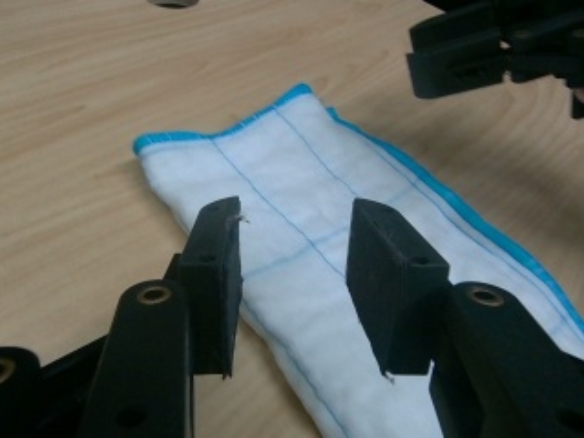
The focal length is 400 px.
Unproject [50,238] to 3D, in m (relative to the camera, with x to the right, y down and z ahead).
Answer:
(-0.112, 0.009, 0.175)

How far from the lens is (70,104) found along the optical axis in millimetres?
233

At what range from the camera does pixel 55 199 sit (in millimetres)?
188

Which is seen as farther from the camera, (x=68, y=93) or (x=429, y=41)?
(x=68, y=93)

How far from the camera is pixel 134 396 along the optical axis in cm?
4.9

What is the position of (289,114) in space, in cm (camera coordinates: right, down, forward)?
(-0.2, -6.9, 26.1)

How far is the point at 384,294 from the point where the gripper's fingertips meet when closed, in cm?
3.7

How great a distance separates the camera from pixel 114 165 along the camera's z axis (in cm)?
21.1

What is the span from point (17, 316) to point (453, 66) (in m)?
0.22

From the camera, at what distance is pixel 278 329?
0.17 meters

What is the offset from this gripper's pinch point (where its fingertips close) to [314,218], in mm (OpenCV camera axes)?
(12, -8, 101)

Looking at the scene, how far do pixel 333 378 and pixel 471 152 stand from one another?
0.647 feet

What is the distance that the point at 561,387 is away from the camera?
5.4 cm

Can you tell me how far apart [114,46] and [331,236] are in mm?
217

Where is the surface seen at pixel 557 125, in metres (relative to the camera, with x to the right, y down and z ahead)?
(0.211, -0.075, 0.332)

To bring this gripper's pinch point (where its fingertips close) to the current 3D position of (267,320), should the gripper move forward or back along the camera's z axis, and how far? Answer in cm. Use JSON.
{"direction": "forward", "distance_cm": 5.6}

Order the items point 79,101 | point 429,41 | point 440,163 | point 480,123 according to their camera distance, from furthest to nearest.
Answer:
point 480,123, point 440,163, point 79,101, point 429,41

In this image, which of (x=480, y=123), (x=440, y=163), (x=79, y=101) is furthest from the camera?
(x=480, y=123)

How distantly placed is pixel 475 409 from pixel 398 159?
0.680 feet

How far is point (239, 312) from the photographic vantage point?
0.17m

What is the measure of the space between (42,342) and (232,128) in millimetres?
154

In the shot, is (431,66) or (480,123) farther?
(480,123)

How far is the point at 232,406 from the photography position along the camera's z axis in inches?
5.84

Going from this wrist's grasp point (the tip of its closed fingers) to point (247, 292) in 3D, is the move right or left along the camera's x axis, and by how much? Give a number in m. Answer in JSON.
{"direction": "left", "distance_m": 0.020}

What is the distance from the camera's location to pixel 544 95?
1.181 feet

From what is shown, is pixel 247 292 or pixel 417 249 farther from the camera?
pixel 247 292

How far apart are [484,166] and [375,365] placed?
6.83 inches
